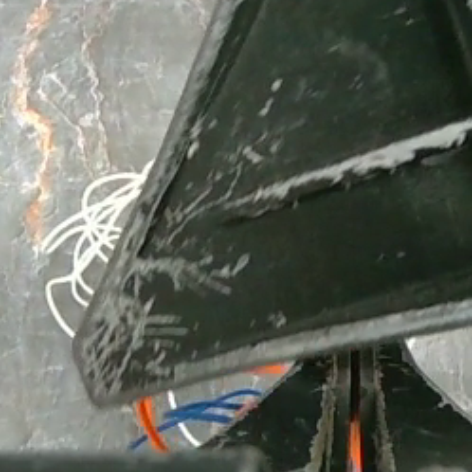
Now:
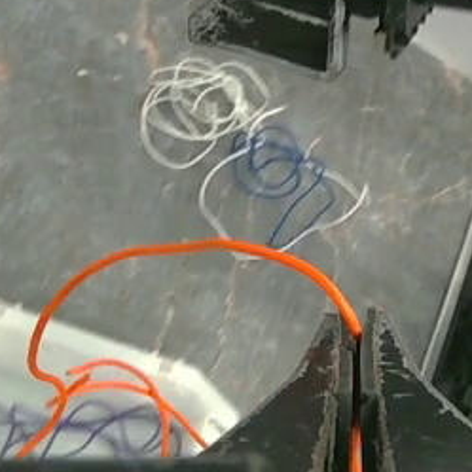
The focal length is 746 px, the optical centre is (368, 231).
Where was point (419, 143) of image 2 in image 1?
hidden
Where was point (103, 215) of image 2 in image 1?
out of view
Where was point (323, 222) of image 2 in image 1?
hidden
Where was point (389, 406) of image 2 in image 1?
on the gripper
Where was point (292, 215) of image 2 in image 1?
hidden
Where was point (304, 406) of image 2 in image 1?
on the gripper
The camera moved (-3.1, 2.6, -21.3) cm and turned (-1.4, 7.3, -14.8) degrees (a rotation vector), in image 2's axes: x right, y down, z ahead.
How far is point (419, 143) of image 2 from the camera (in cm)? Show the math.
In image 1: hidden, so can't triangulate
Depth ≈ 66.2 cm
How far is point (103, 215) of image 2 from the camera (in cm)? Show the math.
In image 1: out of view, so can't triangulate
Depth ≈ 50.2 cm
